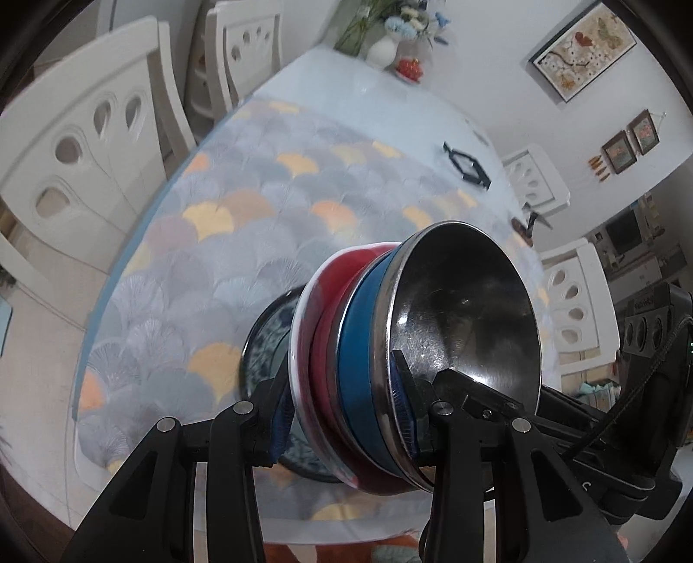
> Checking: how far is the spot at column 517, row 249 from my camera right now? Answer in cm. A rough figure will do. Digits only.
51
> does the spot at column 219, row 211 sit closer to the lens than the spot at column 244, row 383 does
No.
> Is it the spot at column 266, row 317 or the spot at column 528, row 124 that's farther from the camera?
spot at column 528, row 124
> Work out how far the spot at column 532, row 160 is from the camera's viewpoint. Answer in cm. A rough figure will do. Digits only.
75
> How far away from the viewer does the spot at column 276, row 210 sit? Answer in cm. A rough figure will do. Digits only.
28
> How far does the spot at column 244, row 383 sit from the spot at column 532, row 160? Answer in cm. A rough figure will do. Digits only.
114
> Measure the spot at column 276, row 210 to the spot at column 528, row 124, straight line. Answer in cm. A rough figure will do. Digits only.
122
